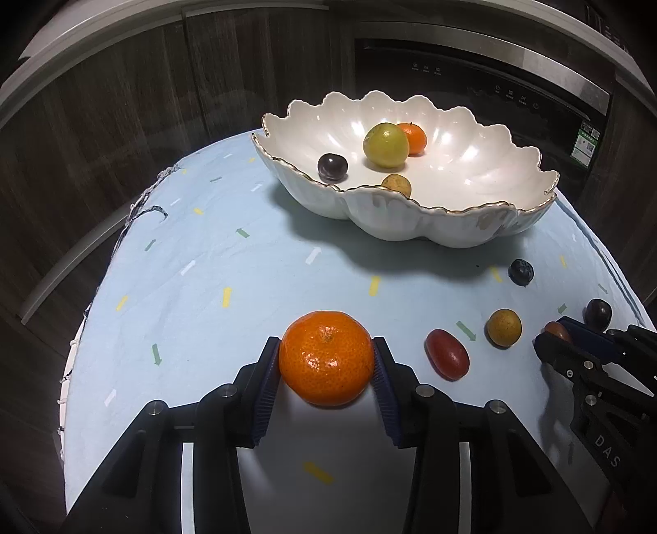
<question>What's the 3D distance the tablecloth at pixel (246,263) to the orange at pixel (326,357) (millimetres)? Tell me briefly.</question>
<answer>My estimate is 106 mm.</answer>
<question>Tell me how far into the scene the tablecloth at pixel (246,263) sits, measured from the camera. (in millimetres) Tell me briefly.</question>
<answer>The depth is 176 mm.</answer>
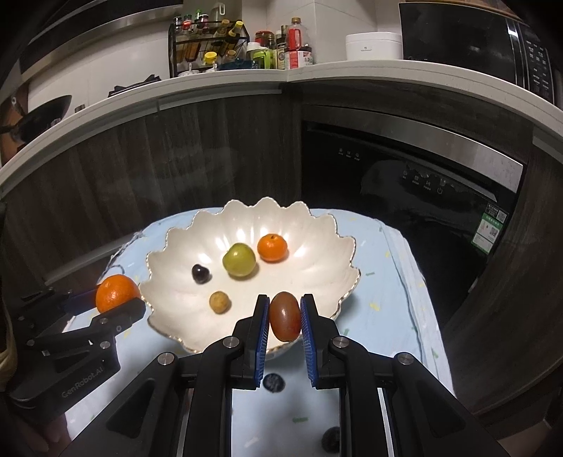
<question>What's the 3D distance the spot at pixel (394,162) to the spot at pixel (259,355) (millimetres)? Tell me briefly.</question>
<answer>My estimate is 445 mm.</answer>
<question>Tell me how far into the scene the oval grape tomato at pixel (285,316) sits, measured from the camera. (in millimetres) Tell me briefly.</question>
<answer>The depth is 106 mm.</answer>
